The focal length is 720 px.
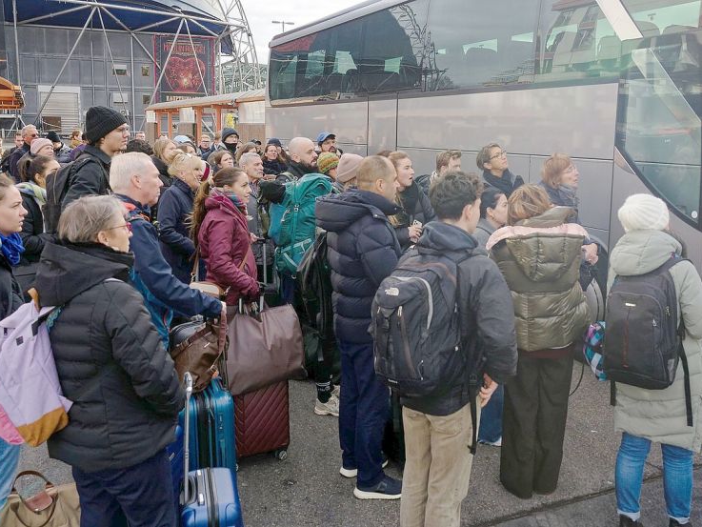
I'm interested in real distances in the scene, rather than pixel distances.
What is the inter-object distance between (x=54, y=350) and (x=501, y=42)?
20.0 ft

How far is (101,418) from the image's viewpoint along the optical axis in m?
2.63

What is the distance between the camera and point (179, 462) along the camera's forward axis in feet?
12.0

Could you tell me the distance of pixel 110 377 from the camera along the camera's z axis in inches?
104

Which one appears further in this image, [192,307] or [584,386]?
[584,386]

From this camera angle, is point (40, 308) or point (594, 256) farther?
point (594, 256)

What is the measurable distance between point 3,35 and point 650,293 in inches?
1832

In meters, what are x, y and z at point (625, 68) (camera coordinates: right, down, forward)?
(2.31, -1.65, 5.94)

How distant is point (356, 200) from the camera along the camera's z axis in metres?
3.79

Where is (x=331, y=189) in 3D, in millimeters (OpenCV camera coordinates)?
(-152, -605, 5888)

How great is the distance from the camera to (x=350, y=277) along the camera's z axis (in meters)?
3.91

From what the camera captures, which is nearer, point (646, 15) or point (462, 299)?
point (462, 299)

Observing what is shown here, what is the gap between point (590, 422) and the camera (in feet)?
16.6

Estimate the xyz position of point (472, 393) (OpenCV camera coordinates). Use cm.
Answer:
(53, 56, 309)

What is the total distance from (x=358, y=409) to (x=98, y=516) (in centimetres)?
157

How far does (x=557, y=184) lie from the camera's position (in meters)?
5.57

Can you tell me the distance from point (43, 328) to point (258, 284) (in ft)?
7.20

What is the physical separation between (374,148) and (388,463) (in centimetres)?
635

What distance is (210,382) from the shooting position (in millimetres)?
3955

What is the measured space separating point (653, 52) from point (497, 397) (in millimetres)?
3136

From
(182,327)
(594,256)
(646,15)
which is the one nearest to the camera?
(182,327)

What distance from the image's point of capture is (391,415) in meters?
4.42

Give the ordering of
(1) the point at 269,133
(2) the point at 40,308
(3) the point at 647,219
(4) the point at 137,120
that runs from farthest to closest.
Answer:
(4) the point at 137,120 > (1) the point at 269,133 > (3) the point at 647,219 > (2) the point at 40,308
